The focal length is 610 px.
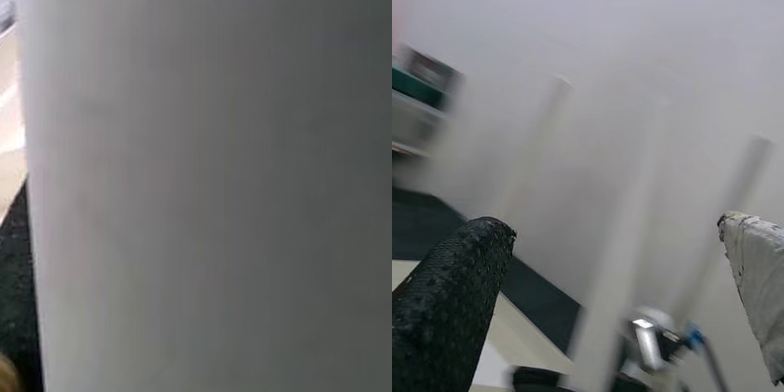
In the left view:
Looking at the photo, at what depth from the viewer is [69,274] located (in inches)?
2.51

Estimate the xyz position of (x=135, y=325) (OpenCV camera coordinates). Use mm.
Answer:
(-6, 13, 62)

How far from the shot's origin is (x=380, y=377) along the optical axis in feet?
0.214

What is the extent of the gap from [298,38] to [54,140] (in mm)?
25

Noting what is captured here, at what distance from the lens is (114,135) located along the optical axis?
0.177 ft

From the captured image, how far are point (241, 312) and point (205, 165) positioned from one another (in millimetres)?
16

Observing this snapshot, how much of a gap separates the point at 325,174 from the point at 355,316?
1.6cm

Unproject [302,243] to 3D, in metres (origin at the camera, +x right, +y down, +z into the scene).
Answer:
(0.009, 0.004, 0.056)

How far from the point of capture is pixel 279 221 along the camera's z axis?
55 millimetres

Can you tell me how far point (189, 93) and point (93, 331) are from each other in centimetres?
2.9

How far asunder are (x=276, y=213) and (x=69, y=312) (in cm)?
2.6

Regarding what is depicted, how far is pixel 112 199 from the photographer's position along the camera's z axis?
0.056 m

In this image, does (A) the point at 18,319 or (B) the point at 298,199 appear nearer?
(B) the point at 298,199

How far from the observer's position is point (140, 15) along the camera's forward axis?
5.0 centimetres

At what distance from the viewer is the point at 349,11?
4.8cm

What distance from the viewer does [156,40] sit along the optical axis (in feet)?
0.164

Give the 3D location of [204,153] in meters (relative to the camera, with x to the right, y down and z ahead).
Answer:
(0.001, -0.004, 0.053)

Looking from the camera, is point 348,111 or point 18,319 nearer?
point 348,111

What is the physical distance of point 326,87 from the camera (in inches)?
1.98

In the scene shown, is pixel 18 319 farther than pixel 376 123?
Yes
